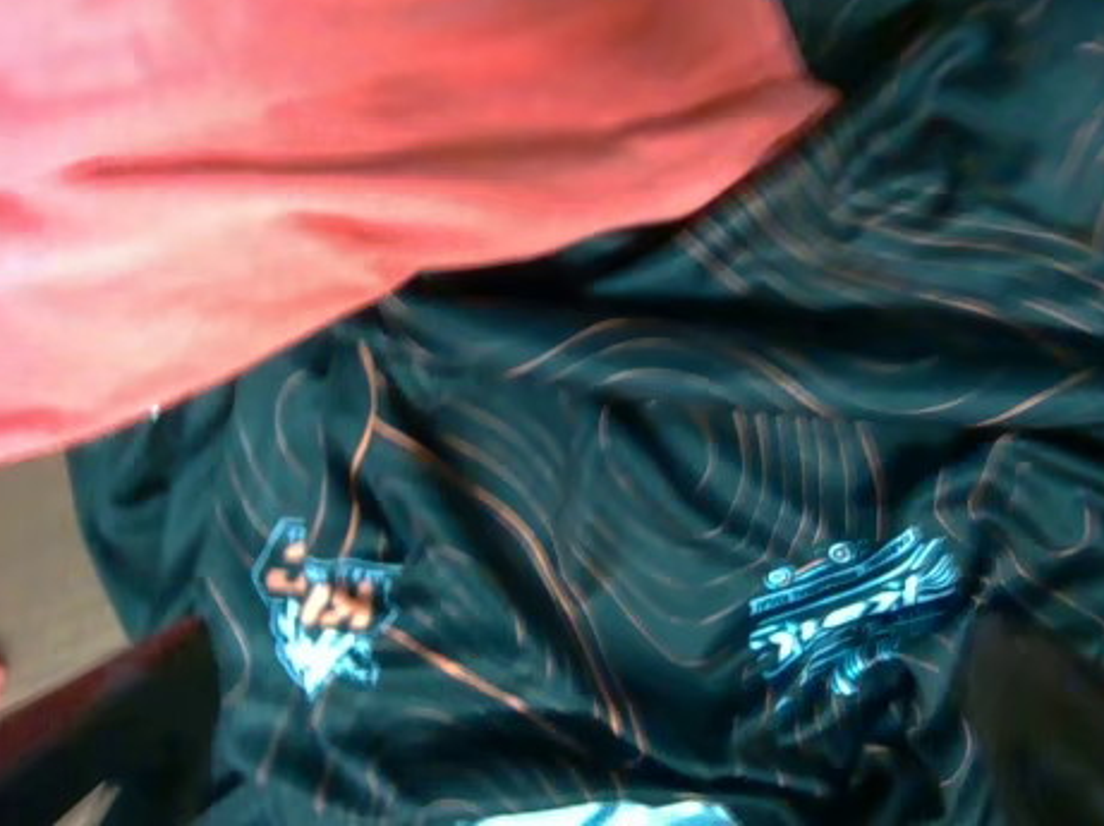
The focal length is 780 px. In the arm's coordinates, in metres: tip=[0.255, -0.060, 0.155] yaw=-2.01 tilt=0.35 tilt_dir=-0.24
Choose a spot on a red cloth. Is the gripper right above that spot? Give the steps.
Red cloth: pixel (166, 152)
Spot straight below the gripper: (625, 451)
Offset right in the picture: about -0.157 m
Offset up in the picture: about 0.101 m
Picture right, in the arm's axes = (cos(yaw), sin(yaw)) = (cos(-2.01), sin(-2.01)) = (-0.425, -0.905)
Picture up, in the arm's axes = (-sin(yaw), cos(yaw)) = (0.905, -0.425)
Move = offset right * picture right + offset up * picture up = -0.157 * (-0.425, -0.905) + 0.101 * (0.905, -0.425) = (0.158, 0.099) m
Goal = tip + move = (0.255, -0.060) + (0.158, 0.099) = (0.413, 0.039) m
Length of the move = sqrt(0.158^2 + 0.099^2) = 0.186 m
Lined up (within 0.02 m)? 0.186 >= 0.02, so no
